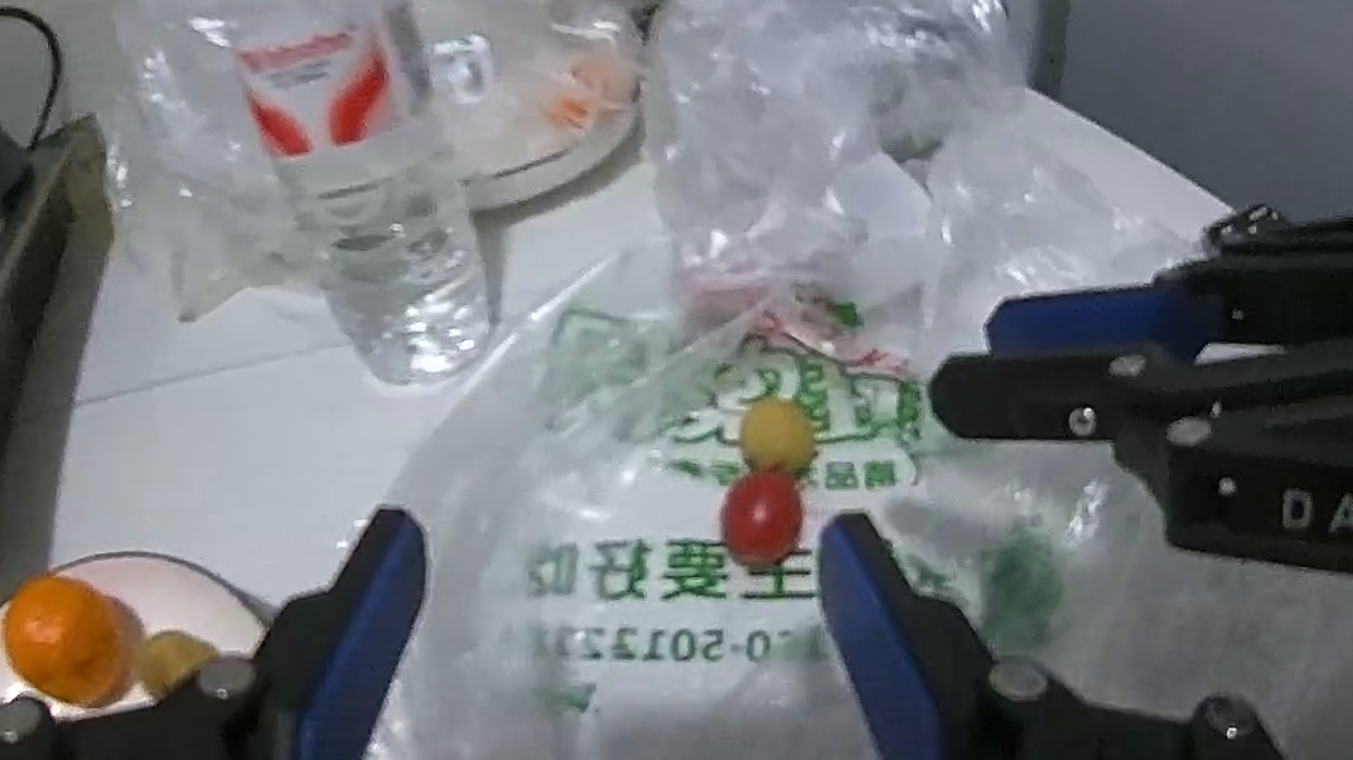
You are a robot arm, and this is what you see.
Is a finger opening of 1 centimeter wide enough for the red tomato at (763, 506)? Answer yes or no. No.
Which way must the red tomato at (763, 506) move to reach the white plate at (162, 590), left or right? Left.
